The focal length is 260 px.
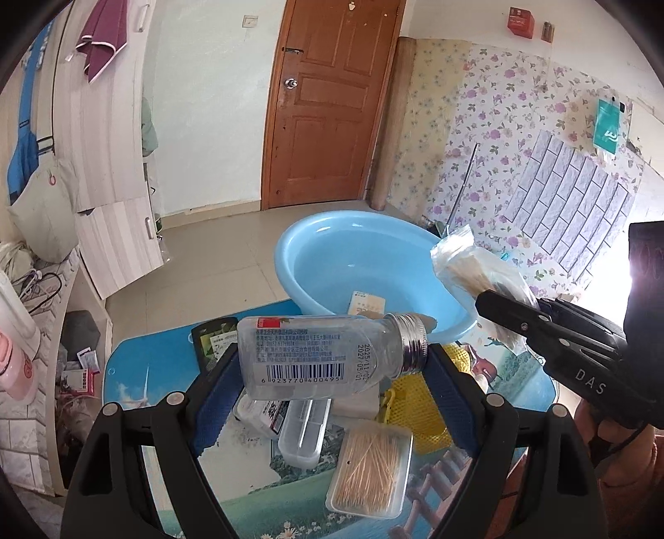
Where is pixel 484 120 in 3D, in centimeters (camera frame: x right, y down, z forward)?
(87.4, -91.3, 107.4)

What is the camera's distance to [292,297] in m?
0.221

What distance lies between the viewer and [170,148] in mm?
1070

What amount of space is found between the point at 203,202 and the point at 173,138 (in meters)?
0.462

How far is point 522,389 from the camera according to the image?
26.3 cm

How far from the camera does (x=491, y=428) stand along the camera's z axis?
5.6 cm

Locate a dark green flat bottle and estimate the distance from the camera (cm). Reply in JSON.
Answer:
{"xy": [212, 342], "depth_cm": 24.4}

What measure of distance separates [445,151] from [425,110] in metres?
0.338

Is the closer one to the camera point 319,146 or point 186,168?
point 186,168

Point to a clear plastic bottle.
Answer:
(316,357)

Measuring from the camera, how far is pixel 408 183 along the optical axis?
172.6 centimetres

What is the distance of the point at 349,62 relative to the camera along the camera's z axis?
1223mm

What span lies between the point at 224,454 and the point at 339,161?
1.863 meters

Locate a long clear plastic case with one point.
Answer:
(303, 427)

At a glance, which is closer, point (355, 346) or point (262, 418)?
point (355, 346)

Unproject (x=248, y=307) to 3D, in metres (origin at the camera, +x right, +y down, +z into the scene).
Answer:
(-0.353, 0.125, 1.014)

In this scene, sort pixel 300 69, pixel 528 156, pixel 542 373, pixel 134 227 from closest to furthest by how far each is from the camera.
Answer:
pixel 542 373
pixel 134 227
pixel 528 156
pixel 300 69

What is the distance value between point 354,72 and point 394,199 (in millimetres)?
1026

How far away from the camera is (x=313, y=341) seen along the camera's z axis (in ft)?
0.321

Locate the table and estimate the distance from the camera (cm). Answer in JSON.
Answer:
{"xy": [137, 373], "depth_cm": 21.0}

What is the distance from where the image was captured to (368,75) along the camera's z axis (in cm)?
134.3
